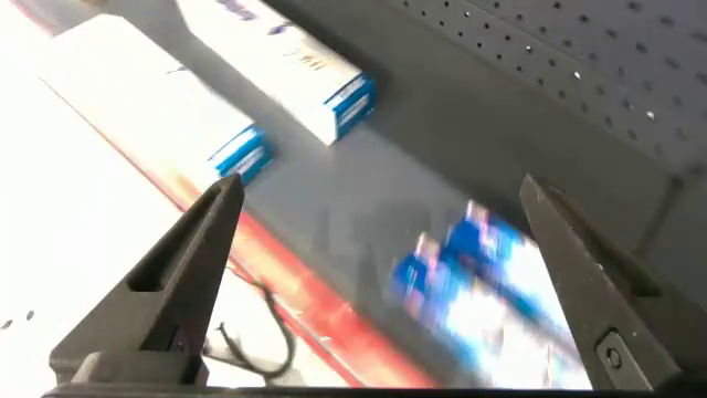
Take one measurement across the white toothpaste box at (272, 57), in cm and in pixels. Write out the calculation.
Actual size ≈ 7.4 cm
Edges: (252, 82), (298, 26)
Apparent size = √((298 - 252)² + (82 - 26)²) = 72 px
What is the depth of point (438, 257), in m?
0.261
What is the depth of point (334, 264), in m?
0.294
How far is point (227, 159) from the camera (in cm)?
29.0
